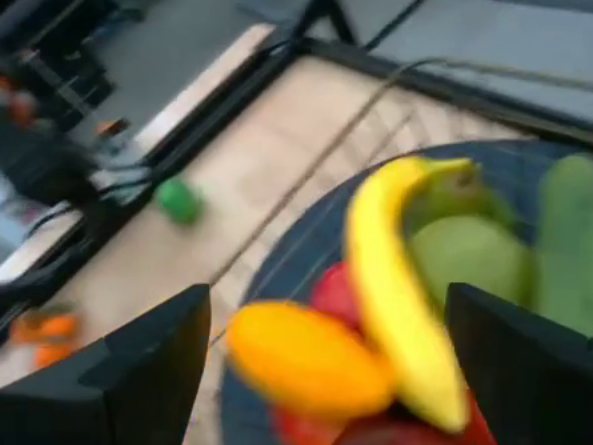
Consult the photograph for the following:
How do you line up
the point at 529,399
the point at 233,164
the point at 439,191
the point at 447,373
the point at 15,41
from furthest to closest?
the point at 15,41 > the point at 233,164 > the point at 439,191 > the point at 447,373 > the point at 529,399

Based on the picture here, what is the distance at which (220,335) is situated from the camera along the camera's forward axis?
413mm

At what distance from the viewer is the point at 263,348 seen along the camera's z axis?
0.246 meters

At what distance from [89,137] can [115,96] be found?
40.0 centimetres

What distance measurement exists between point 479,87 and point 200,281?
0.340 meters

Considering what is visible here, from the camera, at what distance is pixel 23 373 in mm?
522

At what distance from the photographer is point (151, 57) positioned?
3148 mm

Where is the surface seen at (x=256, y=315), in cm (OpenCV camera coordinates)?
(-2.5, 5.6, 26.1)

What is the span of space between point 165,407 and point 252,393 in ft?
1.001

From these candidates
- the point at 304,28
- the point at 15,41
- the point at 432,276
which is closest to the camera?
the point at 432,276

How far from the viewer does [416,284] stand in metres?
0.234

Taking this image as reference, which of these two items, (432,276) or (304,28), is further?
(304,28)

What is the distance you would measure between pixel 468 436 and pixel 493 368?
14.8 cm

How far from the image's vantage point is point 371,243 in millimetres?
254

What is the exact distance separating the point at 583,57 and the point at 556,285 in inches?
61.86

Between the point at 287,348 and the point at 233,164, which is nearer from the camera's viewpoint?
the point at 287,348

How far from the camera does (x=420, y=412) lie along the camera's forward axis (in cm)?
20.9

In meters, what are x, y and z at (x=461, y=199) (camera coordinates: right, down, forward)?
(0.103, -0.015, 0.272)

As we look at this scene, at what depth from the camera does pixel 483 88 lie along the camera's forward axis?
405mm

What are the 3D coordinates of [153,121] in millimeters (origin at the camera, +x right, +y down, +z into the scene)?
(-239, -168, 715)

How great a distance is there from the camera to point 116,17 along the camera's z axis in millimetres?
3912

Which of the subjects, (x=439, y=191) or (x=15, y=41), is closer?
(x=439, y=191)

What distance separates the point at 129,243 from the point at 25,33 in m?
3.772
